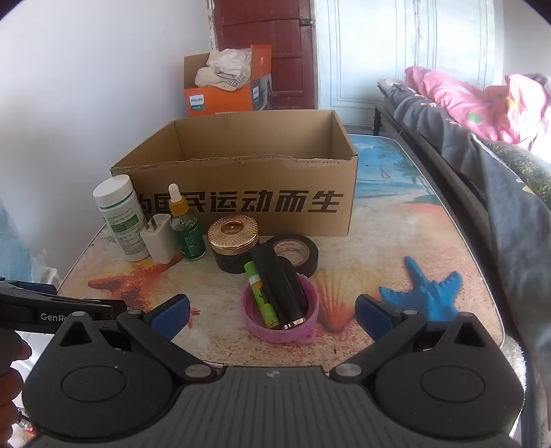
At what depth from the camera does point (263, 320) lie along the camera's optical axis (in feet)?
0.762

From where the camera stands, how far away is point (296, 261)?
293 millimetres

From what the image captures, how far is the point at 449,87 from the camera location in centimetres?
66.0

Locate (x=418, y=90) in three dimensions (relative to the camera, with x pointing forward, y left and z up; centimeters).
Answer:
(80.4, -58.7, 58.5)

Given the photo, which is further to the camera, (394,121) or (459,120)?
(394,121)

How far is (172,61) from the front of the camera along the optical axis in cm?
120.1

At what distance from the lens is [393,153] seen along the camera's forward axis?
0.516 m

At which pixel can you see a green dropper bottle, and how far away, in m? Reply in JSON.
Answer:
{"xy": [186, 227], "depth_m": 0.276}

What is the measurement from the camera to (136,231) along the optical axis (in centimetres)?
28.5

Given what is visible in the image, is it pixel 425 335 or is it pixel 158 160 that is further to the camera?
pixel 158 160

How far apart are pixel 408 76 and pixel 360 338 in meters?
1.134

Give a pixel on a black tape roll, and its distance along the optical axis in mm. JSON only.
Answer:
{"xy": [300, 252], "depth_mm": 302}

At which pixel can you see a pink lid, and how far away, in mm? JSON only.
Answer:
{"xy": [266, 332], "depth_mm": 210}

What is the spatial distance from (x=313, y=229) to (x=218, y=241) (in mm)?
119

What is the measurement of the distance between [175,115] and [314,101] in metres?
1.130

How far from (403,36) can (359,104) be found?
73.5 centimetres

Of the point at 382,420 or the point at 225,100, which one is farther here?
the point at 225,100

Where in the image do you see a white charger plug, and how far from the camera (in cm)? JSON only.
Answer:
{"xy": [158, 238], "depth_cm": 27.9}

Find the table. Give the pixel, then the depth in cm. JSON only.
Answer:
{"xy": [396, 248], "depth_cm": 29.6}

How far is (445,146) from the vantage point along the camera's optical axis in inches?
18.59

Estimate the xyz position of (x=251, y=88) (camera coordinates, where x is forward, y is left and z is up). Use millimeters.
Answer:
(1208, 118, 775)

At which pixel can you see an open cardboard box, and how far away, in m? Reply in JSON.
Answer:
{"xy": [241, 203], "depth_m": 0.301}

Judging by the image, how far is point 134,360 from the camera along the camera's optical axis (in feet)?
0.178
